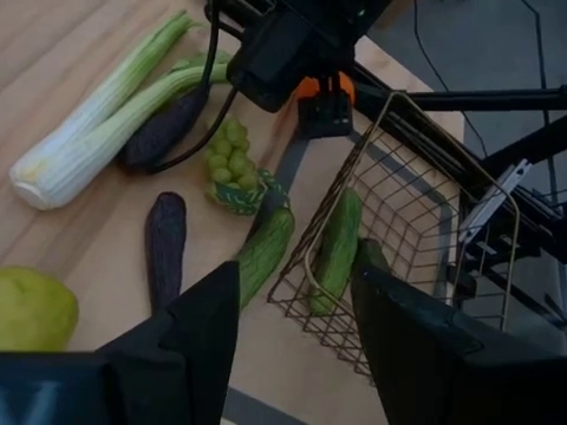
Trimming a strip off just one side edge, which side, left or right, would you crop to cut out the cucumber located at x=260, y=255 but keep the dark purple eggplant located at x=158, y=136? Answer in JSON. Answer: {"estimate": "right"}
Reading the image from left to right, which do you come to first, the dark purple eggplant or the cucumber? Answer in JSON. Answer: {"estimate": "the dark purple eggplant"}
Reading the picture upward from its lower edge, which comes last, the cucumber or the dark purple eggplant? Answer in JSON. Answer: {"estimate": "the dark purple eggplant"}
